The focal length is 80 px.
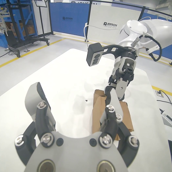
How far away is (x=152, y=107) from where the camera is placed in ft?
1.156

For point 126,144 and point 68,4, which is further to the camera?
point 68,4

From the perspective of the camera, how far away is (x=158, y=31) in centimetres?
25.7

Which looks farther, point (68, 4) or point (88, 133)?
point (68, 4)

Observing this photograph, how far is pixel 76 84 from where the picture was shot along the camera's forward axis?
1.173ft

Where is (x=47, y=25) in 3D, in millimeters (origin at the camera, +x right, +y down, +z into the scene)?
(-1472, -2359, 2819)

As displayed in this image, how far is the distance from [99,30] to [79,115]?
3109mm

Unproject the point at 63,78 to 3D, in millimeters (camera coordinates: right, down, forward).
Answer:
(-110, -36, 369)

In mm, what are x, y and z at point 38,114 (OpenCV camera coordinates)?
(-44, 27, 67)

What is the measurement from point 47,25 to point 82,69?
3.559 metres

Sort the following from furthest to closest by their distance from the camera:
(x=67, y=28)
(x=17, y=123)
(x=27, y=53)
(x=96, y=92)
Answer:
(x=67, y=28) > (x=27, y=53) > (x=96, y=92) > (x=17, y=123)

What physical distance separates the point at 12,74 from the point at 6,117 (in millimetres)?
1404

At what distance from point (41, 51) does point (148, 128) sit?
2346 millimetres

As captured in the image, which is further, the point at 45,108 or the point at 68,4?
the point at 68,4

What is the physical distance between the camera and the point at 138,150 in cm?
21.5

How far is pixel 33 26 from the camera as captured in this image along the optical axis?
2250mm

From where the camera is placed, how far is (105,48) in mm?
239

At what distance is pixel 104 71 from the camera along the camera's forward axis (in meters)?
0.477

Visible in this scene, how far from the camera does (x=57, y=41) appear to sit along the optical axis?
2.587m

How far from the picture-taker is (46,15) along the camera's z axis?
2589 millimetres

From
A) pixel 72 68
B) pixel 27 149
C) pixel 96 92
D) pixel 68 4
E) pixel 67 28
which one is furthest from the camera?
pixel 67 28

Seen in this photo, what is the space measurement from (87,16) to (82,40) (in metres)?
0.767

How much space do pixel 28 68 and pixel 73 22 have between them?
96.27 inches
